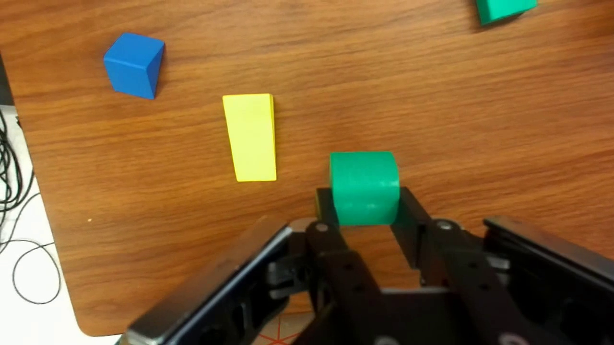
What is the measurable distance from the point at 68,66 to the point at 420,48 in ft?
0.824

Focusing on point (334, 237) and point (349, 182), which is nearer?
point (334, 237)

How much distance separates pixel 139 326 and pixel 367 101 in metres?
0.210

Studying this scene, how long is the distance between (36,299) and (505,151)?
140.7 centimetres

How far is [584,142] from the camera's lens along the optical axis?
9.80 inches

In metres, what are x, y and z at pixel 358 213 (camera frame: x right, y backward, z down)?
(0.023, -0.161, 0.019)

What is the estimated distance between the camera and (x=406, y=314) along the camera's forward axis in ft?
0.278

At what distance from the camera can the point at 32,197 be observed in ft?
3.525

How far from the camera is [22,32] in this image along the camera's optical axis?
9.90 inches

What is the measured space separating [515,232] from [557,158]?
0.570 ft

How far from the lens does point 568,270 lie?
101 mm

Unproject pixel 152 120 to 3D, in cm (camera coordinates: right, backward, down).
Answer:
(-11.4, -26.0, -3.9)

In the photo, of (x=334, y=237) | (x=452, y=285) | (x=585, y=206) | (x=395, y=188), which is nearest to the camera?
(x=452, y=285)

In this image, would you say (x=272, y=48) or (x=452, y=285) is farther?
(x=272, y=48)

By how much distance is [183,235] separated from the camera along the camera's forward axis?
27.7 cm

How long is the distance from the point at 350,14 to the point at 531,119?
5.76 inches

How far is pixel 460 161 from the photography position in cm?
25.7

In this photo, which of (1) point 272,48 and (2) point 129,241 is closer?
(1) point 272,48

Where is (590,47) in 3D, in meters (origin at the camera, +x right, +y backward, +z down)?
(0.190, -0.237, -0.085)

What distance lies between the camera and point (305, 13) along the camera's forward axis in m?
0.243

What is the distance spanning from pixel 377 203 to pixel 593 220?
207mm

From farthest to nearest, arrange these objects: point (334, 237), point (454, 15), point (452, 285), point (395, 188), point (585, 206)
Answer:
point (585, 206) → point (454, 15) → point (395, 188) → point (334, 237) → point (452, 285)

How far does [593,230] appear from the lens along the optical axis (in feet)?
0.862
